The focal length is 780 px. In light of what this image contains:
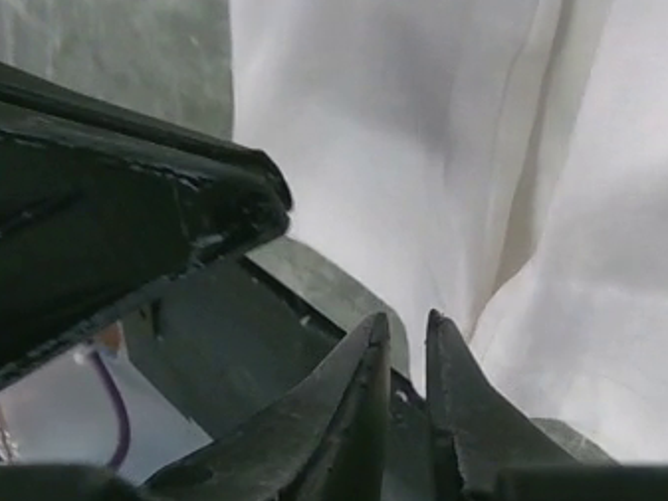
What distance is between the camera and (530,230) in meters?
0.192

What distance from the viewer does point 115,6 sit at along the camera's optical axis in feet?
1.088

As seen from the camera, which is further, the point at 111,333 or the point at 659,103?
the point at 111,333

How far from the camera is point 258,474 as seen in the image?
3.09 inches

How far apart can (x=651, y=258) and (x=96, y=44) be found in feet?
0.910

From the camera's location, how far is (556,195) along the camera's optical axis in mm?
181

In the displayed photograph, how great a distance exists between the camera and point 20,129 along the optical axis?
13.4 centimetres

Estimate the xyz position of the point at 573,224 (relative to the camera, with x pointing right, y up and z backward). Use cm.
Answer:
(5.7, 0.6, -17.9)

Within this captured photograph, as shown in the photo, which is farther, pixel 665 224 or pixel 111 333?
pixel 111 333

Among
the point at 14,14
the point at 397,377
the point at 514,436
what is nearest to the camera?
the point at 514,436

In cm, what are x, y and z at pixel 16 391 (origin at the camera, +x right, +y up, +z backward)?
(-29.0, -13.0, -76.1)

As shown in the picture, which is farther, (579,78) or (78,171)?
(579,78)

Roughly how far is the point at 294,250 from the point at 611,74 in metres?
0.153

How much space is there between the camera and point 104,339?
48.4 centimetres

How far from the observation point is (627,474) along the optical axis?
33 mm

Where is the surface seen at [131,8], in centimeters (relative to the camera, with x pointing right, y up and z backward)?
(-8.0, 9.6, -32.1)

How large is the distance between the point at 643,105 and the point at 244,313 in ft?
0.687

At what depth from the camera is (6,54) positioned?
18.14 inches

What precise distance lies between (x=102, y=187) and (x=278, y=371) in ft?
0.637

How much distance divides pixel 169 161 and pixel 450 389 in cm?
6.6

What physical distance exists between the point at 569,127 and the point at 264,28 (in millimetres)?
119

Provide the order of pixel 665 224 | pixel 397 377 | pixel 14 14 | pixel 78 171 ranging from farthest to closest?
pixel 14 14
pixel 397 377
pixel 665 224
pixel 78 171

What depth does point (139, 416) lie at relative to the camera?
0.484 meters
